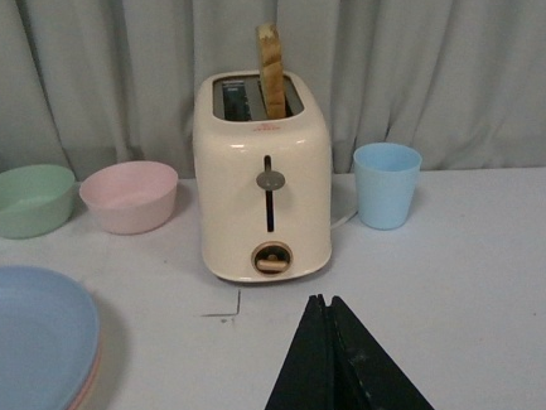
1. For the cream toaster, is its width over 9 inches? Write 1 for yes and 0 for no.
0
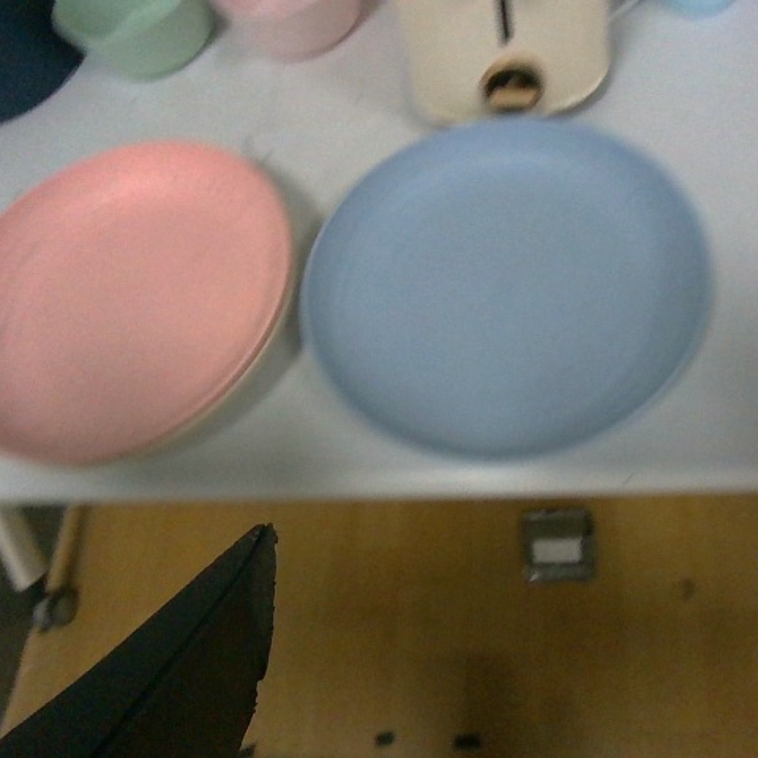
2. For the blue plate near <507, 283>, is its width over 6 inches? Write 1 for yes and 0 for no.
1
